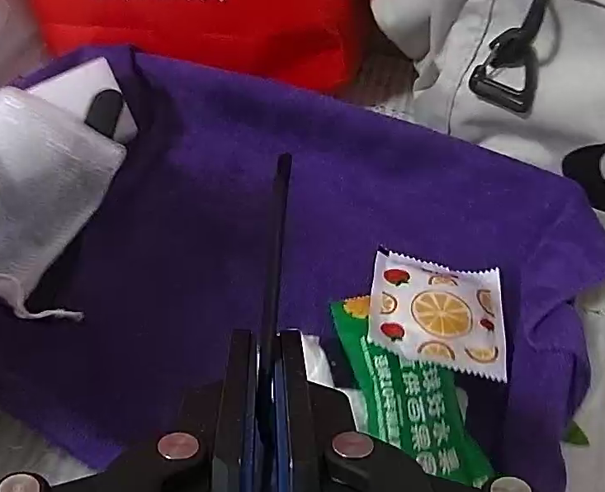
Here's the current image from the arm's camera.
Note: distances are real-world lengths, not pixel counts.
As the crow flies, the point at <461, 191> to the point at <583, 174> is 6.6 cm.
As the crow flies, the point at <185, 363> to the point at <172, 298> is 3.5 cm.
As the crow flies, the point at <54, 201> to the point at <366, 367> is 17.6 cm.
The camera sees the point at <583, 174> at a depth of 22.7 cm.
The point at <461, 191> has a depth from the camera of 25.5 cm.
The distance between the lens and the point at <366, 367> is 20.4 cm.
